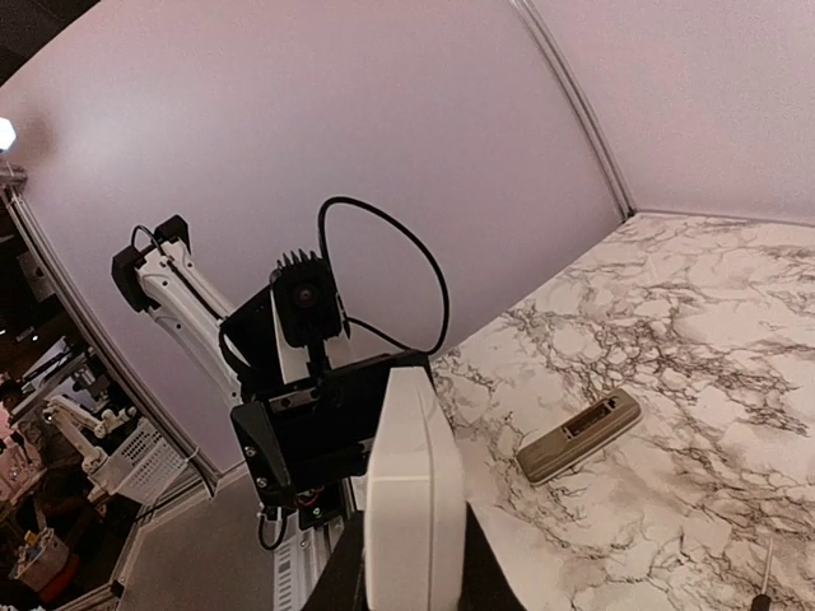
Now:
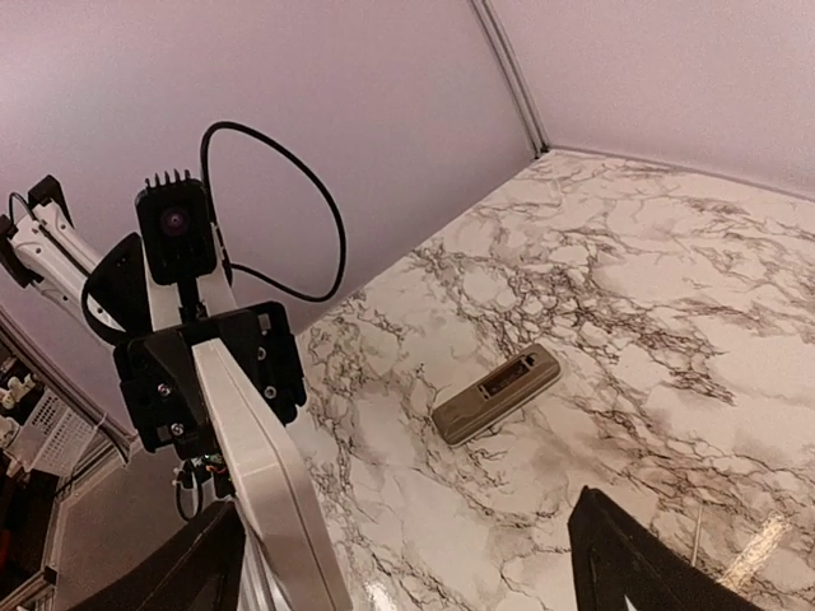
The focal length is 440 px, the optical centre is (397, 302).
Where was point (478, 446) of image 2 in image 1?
[559, 484]
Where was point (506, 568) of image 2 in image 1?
[577, 598]
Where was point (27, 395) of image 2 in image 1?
[119, 427]
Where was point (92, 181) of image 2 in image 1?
[205, 231]
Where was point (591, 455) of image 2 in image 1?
[667, 489]
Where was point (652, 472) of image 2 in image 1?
[726, 504]
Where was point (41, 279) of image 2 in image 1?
[158, 306]
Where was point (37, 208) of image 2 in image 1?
[165, 244]
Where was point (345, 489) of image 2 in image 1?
hidden
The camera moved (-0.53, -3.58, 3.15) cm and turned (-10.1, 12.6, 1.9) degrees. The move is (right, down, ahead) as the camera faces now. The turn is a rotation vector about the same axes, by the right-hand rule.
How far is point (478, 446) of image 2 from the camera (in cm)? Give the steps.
In image 1: (559, 484)
Lens distortion: too large to triangulate
Estimated depth ≈ 38.9 cm
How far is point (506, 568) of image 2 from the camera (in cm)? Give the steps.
In image 1: (577, 598)
Lens distortion: too large to triangulate
Estimated depth ≈ 28.8 cm
